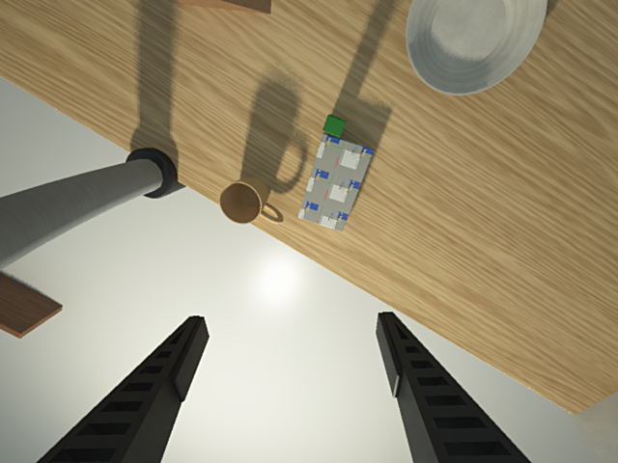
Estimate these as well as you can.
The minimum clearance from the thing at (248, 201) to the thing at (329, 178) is 2.4 cm.
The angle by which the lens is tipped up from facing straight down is 24 degrees.
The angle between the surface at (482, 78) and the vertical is 59 degrees.
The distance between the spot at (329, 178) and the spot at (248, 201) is 15.7 cm.
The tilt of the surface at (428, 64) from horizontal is 30 degrees.
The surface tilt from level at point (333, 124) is 0 degrees.
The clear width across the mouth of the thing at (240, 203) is 6.7 cm.
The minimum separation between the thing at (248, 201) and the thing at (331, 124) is 13.4 cm.
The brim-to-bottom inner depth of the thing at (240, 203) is 6.3 cm.
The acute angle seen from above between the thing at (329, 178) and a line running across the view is 74 degrees.
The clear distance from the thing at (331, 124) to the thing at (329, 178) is 0.5 cm.
